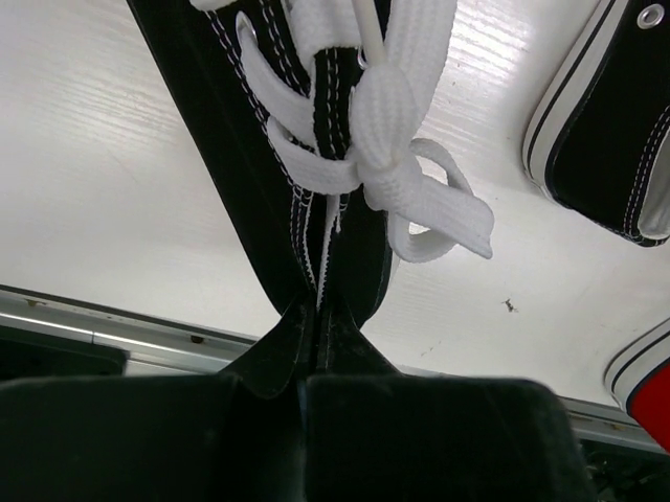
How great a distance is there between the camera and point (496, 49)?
0.200 m

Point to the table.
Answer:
(497,235)

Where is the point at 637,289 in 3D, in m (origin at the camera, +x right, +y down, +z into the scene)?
(0.215, 0.023, 0.292)

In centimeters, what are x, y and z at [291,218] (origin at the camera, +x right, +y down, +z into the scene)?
(-1.5, -1.2, 12.9)

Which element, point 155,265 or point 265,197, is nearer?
point 265,197

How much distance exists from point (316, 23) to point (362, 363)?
0.075 metres

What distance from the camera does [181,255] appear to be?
237 millimetres

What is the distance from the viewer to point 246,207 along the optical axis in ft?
0.443

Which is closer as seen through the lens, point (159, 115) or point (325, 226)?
point (325, 226)

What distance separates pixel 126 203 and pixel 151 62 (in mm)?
74

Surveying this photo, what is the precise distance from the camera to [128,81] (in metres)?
0.188

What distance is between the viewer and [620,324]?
1.013ft

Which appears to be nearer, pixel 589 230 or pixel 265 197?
pixel 265 197

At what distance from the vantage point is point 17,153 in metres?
0.198

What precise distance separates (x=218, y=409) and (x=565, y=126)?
0.700 feet

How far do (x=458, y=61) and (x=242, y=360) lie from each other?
18.2 cm

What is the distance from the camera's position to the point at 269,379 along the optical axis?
7.4 cm

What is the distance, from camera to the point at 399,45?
3.36 inches
